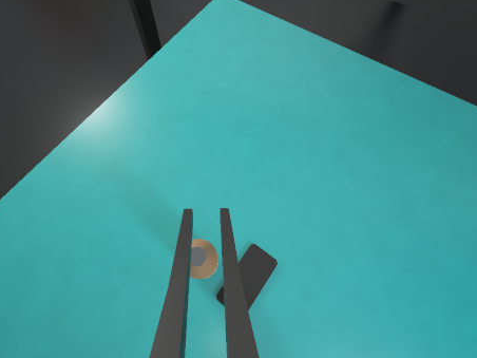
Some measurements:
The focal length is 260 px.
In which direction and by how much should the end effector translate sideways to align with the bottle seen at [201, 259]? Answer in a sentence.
The side-to-side move that centers the gripper on the bottle seen at [201, 259] is 0.7 centimetres to the left.
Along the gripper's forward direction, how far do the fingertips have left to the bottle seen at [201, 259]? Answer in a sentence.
Counting only the direction the gripper points, the bottle seen at [201, 259] is ahead of the jaw tips by 15.8 centimetres.
